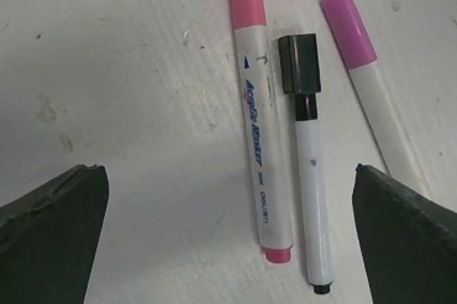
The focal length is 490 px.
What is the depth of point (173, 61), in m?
0.186
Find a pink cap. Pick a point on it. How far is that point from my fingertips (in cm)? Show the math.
Where the fingertips would meet: at (226, 177), depth ≈ 14.9 cm
Pink cap: at (342, 15), depth ≈ 19.2 cm
Ahead = object depth - fingertip depth = 19.2 - 14.9 = 4.3 cm
Right of the fingertips ≈ 4.6 cm
Down from the fingertips ≈ -5.9 cm
Straight-line distance = sqrt(ahead^2 + right^2 + down^2) = sqrt(4.3^2 + 4.6^2 + (-5.9)^2) = 8.6 cm
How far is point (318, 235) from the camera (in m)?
0.192
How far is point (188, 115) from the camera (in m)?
0.188
